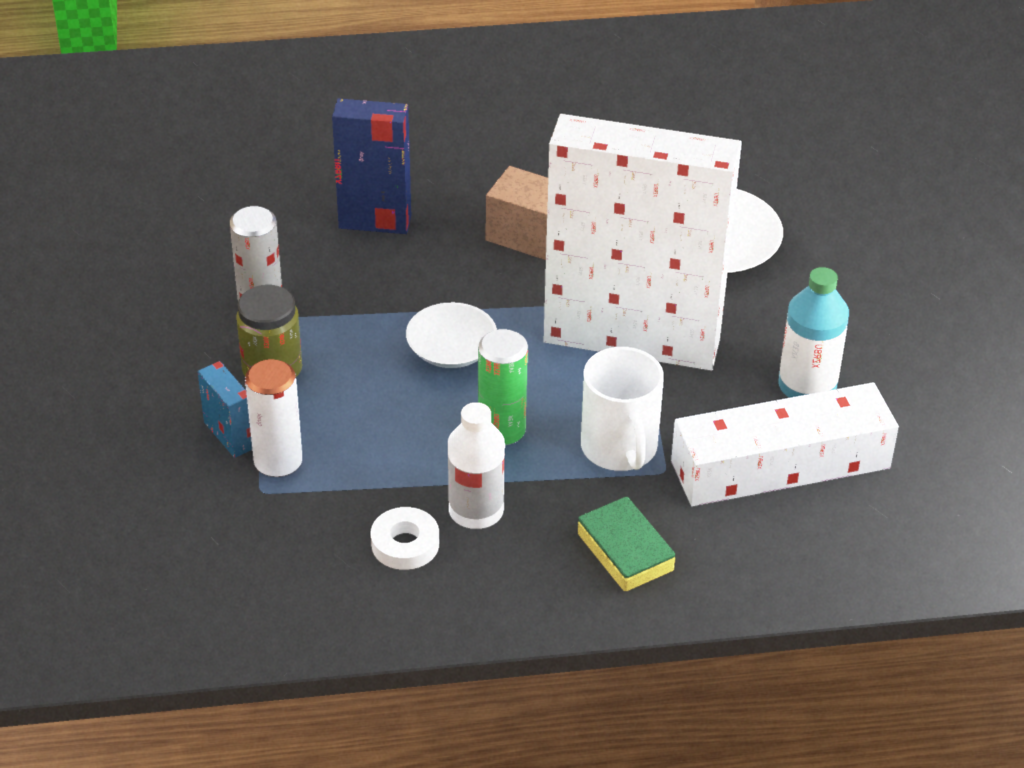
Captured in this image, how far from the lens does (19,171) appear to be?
268.0 cm

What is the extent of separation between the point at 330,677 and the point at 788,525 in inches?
20.57

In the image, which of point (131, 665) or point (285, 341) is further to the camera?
point (285, 341)

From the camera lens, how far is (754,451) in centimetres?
224.3

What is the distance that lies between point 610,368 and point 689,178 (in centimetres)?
22.9

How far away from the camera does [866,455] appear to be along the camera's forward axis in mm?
2293

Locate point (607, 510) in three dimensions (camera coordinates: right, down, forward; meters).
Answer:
(0.102, 0.134, 2.233)

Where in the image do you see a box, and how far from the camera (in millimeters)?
(372, 165), 2529 millimeters

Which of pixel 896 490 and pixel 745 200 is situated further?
pixel 745 200

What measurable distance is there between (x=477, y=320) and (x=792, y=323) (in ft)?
1.227

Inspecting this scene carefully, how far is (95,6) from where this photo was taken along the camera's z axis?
153.35 inches

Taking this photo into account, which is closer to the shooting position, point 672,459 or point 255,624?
point 255,624

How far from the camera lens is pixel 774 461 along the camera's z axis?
225.9cm

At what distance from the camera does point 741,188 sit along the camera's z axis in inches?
105.19

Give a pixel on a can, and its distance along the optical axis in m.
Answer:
[255,248], 2.404 m

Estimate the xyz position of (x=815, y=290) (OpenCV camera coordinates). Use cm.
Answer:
(33.2, -10.2, 230.1)

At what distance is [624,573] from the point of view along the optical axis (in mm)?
2170

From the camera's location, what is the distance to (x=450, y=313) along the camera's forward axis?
8.091 ft

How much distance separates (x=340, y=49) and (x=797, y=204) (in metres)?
0.679
